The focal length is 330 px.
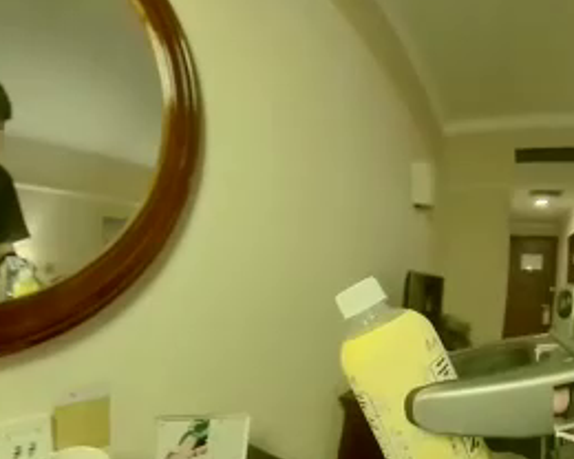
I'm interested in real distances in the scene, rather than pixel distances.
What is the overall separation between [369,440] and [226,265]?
2.949ft

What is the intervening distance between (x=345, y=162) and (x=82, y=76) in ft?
3.198

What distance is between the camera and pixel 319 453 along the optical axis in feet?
3.507

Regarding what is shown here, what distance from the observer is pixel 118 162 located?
1.621ft

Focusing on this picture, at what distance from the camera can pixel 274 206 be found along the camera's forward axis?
0.866m

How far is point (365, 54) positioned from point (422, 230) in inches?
50.96

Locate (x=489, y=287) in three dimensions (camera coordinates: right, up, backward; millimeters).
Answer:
(2078, -511, -3336)

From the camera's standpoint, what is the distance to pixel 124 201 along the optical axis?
0.496 meters

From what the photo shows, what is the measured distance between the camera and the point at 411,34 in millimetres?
2485

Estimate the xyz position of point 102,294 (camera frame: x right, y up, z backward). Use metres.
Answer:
(-0.267, -0.089, -0.430)

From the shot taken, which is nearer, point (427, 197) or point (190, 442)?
point (190, 442)

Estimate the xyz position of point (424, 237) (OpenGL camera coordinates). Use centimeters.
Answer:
(101.6, -3.5, -252.7)

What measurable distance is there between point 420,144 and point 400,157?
0.694 metres

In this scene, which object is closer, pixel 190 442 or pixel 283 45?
pixel 190 442

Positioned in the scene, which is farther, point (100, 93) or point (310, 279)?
point (310, 279)

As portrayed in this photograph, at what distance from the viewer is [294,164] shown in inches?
38.05

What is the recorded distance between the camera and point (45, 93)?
397 mm

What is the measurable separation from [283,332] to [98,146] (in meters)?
0.644

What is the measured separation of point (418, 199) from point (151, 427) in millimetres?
2117

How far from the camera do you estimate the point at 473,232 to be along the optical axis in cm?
351.0

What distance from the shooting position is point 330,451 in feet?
3.717

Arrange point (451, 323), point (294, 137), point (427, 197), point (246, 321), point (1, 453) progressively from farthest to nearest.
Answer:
point (451, 323)
point (427, 197)
point (294, 137)
point (246, 321)
point (1, 453)

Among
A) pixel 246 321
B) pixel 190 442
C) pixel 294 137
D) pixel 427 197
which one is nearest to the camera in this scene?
pixel 190 442
